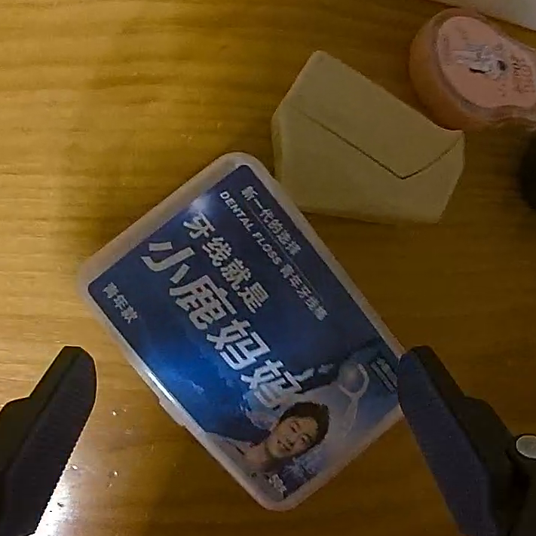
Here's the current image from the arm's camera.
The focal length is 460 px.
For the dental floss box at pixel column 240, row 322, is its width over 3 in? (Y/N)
N.
